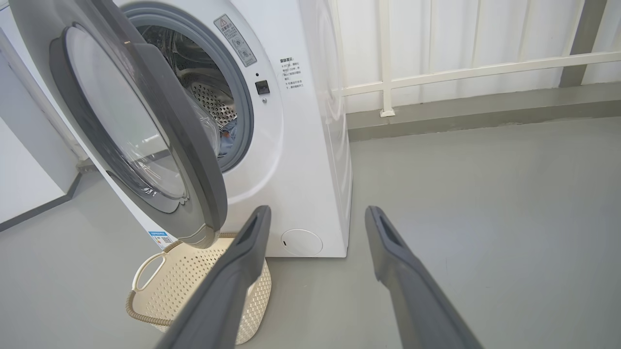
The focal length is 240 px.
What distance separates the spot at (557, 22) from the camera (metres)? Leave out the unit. 0.892
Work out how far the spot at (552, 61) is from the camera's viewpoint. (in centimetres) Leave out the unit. 94.9
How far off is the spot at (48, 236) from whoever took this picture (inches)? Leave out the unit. 38.5
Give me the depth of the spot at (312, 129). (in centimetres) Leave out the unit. 41.5
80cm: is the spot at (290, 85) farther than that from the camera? Nope
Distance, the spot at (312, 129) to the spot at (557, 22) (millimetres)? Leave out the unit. 1222
